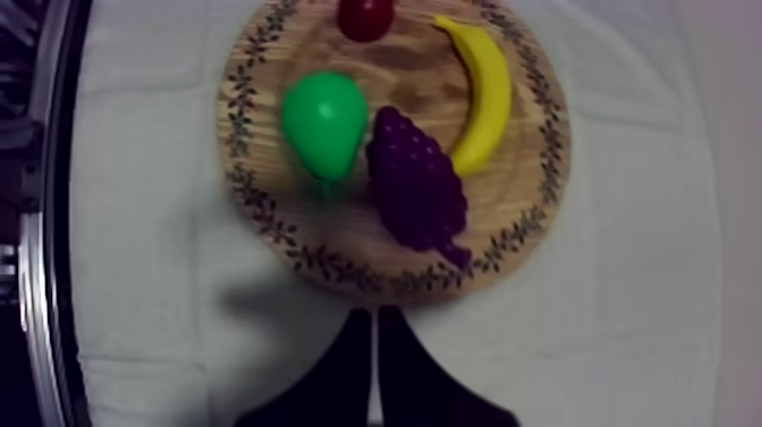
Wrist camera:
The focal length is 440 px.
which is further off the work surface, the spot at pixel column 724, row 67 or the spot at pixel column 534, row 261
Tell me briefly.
It's the spot at pixel column 724, row 67.

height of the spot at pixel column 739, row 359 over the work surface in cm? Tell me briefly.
It's 2.8cm up.

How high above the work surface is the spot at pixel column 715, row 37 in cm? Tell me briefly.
It's 4.2cm up.

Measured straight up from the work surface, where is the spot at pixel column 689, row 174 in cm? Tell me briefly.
It's 0.0cm up.

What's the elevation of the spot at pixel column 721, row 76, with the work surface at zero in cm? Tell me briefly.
It's 3.5cm up.

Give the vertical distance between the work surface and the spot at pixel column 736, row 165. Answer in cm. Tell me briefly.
It's 3.2cm up.

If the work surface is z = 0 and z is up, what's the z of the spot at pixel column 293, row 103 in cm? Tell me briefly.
It's 4.2cm up.

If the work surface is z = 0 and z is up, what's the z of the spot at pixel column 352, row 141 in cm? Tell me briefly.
Its height is 4.4cm.

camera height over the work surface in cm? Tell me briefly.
It's 33.6cm up.

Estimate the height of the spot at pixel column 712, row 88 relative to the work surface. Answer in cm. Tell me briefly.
It's 1.8cm up.

